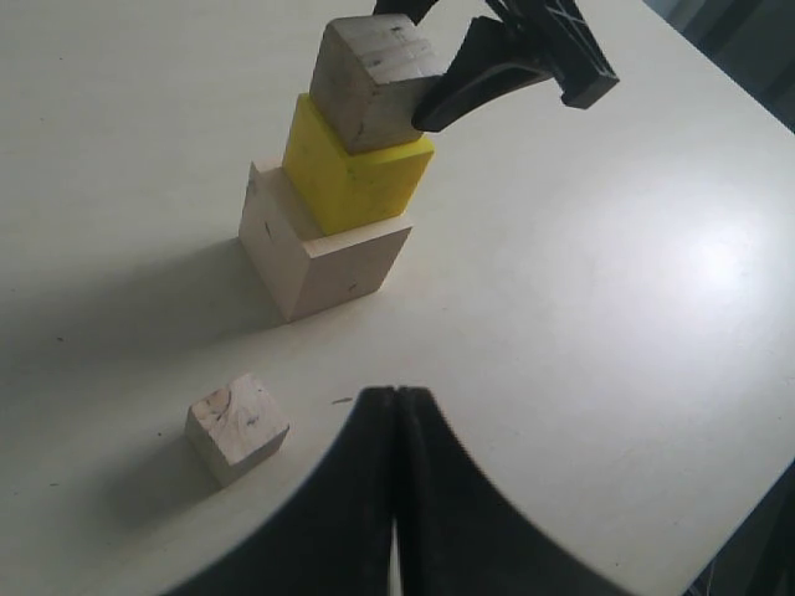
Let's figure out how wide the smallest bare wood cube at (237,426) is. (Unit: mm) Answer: Approx. 50 mm
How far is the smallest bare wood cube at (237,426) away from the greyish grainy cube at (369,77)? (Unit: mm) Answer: Approx. 193 mm
